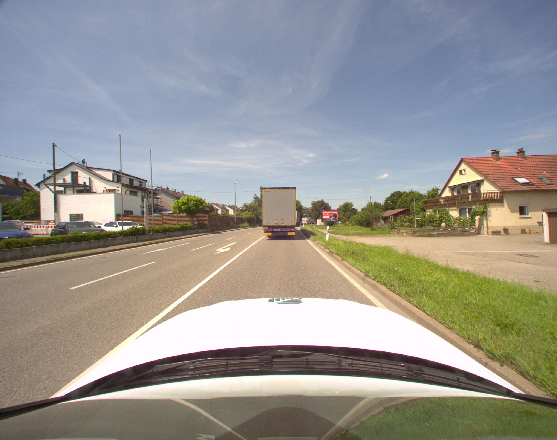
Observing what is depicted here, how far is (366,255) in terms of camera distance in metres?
6.94

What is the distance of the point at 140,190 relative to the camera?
33132 mm

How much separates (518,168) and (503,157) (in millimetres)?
2697

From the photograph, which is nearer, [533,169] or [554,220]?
[554,220]

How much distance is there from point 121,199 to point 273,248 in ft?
84.2

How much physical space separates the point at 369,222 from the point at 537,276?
39022 millimetres

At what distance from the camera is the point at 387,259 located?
6.73 meters

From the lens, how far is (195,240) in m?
16.2

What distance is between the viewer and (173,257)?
8541 mm

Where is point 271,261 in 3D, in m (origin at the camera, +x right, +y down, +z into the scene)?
(-0.40, 1.52, 7.44)

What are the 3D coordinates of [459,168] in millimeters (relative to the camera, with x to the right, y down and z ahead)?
(23149, -6507, 27226)

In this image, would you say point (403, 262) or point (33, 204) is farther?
point (33, 204)

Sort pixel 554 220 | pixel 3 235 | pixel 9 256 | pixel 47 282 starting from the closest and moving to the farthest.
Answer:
1. pixel 47 282
2. pixel 9 256
3. pixel 3 235
4. pixel 554 220

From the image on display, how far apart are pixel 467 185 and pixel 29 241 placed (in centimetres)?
3818

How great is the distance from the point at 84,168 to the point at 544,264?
152ft

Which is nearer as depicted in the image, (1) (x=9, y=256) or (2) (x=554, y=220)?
(1) (x=9, y=256)

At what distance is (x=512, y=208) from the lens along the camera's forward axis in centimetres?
2184

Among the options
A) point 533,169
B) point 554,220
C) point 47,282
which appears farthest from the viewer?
point 533,169

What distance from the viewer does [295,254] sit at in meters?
9.19

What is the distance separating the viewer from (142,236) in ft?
48.9

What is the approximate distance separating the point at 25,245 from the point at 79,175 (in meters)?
29.3

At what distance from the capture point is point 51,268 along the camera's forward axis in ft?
22.6

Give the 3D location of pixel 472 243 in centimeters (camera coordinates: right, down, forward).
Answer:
(1477, 186, 1615)
